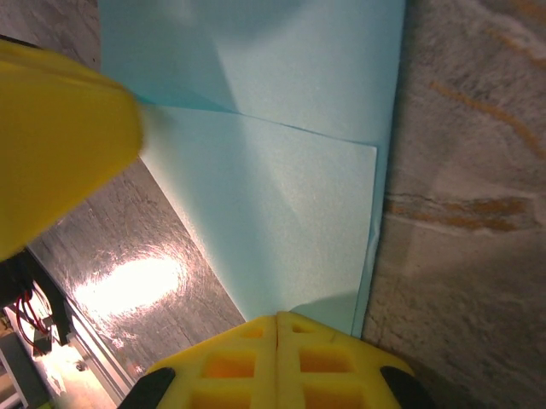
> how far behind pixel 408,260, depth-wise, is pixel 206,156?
29 mm
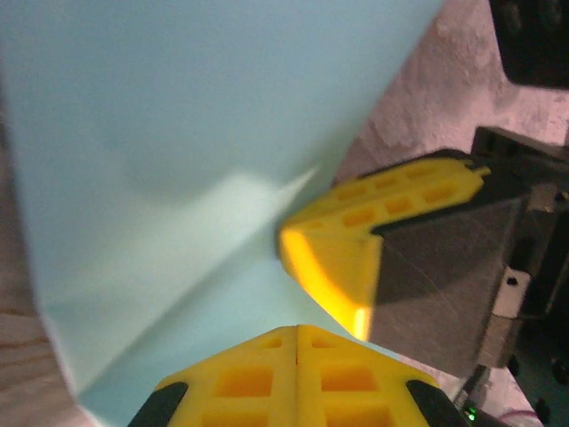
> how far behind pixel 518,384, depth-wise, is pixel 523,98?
209 mm
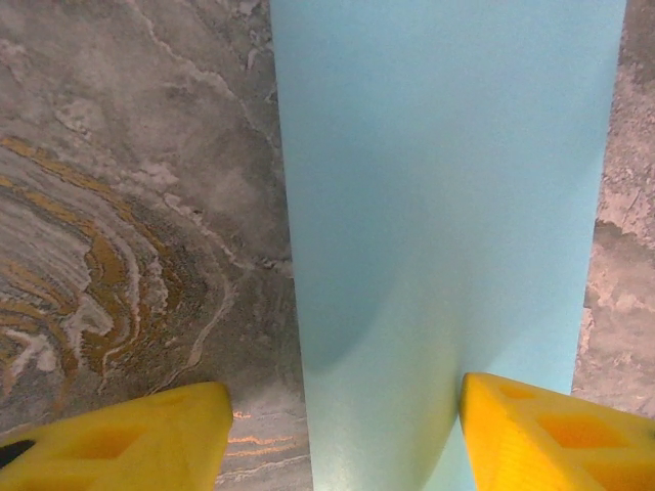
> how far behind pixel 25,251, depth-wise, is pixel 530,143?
20 mm
